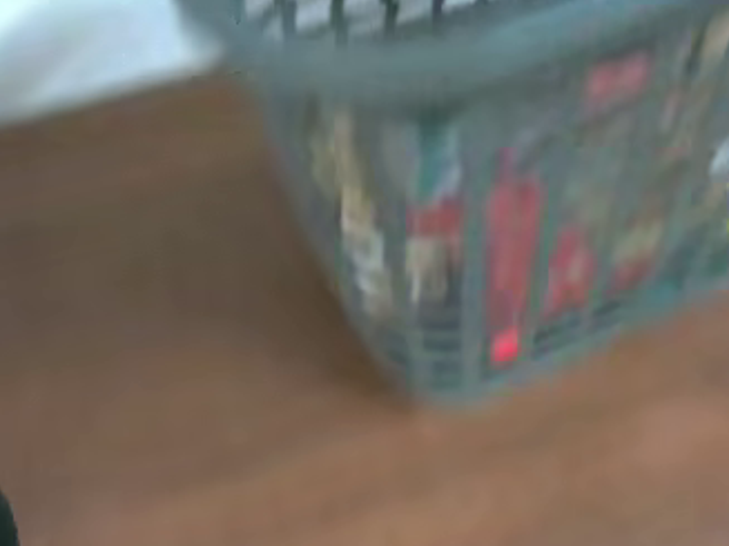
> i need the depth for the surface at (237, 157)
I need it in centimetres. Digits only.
60.2
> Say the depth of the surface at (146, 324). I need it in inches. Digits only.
19.7
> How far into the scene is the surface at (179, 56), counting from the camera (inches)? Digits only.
26.9
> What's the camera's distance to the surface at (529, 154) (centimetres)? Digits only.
24.6
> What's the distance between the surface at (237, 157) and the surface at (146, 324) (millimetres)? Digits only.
171
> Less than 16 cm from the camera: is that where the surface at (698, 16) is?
No.
